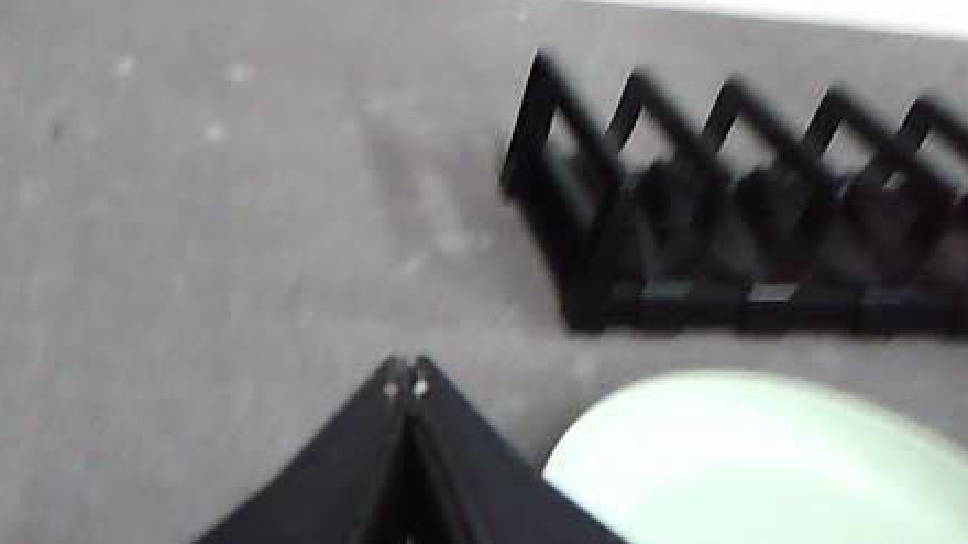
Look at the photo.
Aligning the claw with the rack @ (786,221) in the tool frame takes 17.4 centimeters right and 10.3 centimeters down.
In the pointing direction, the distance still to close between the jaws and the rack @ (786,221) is 31.0 centimeters.
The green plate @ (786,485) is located 27.3 centimeters from the end effector's fingertips.
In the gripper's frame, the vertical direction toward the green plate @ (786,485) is down.
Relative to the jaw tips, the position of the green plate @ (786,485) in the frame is lower.
